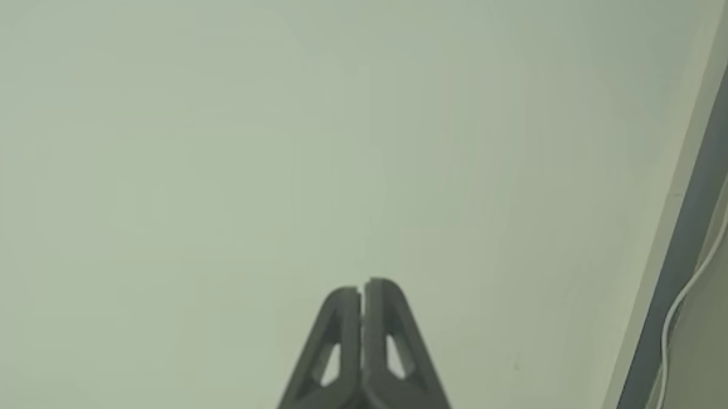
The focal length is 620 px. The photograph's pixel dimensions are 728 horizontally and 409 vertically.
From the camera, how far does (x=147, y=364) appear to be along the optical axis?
0.79 metres

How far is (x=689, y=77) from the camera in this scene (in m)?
0.70

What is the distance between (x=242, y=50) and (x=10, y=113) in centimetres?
24.3

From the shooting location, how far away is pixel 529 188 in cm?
74.2

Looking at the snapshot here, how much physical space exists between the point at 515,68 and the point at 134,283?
0.50 metres

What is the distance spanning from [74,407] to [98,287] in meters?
0.20

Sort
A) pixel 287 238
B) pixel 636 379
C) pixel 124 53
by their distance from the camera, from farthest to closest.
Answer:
pixel 636 379
pixel 287 238
pixel 124 53

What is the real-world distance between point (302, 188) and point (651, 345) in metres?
0.55

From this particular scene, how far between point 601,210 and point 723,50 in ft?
0.71

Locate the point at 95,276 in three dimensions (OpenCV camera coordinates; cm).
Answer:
(-31.7, 8.4, 72.0)

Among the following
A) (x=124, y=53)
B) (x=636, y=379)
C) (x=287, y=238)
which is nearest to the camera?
(x=124, y=53)

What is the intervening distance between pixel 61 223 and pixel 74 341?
0.547 feet

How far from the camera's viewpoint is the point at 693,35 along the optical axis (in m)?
0.69

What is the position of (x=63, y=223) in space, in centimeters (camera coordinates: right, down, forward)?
(-33.6, 2.1, 68.6)

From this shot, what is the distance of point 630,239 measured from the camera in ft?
2.60

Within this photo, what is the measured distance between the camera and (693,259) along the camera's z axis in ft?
2.64

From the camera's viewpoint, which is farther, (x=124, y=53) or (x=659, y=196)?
(x=659, y=196)

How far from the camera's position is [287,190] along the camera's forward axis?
703 mm

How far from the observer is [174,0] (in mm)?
599

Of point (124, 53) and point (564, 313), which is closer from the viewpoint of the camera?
point (124, 53)

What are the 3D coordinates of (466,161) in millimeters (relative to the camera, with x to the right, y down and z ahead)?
(116, -49, 716)

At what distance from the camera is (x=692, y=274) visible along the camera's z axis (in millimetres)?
814
